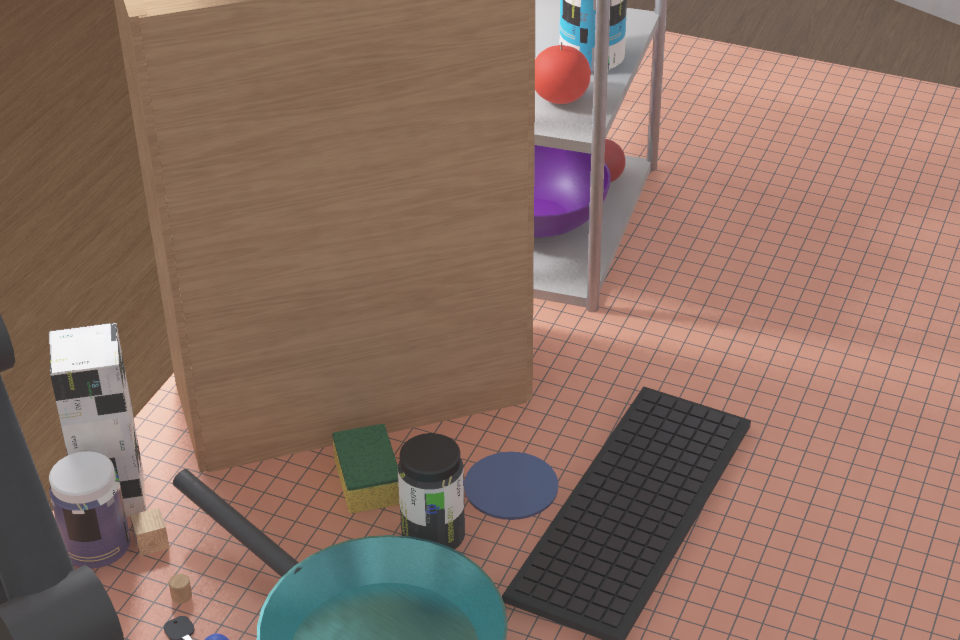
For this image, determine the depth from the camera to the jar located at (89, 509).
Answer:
1.73 m
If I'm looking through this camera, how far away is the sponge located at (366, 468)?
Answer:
1.84 m
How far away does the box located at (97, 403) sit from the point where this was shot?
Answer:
1.74 m
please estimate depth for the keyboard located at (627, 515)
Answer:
1.81 m
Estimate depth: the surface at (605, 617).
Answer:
1.70 m
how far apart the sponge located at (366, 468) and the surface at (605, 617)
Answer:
0.31 m
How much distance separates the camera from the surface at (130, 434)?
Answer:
1.77 m
